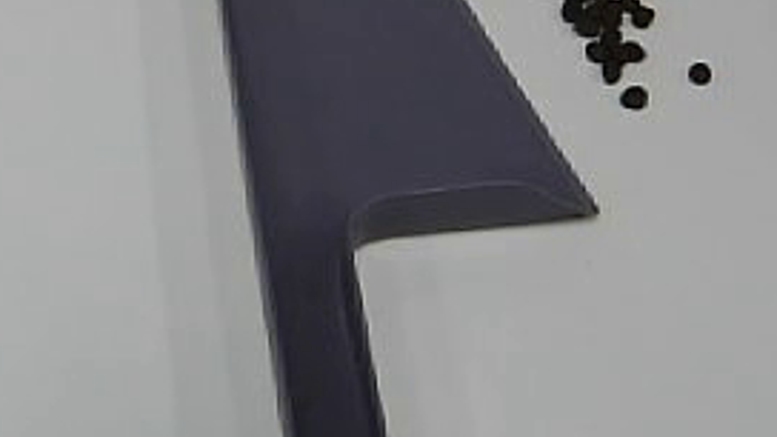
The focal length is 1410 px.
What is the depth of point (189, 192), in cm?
48.5
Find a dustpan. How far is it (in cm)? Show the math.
Pixel: (361, 115)
Edge pixels: (254, 248), (590, 198)
Apparent span = √((590 − 254)² + (248 − 198)²) = 340 px
Physical span ≈ 11.6 cm
Distance = focal length × physical span / apparent span = 1410 × 11.6 / 340 = 48.1 cm
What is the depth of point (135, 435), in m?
0.422
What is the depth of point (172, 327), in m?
0.448
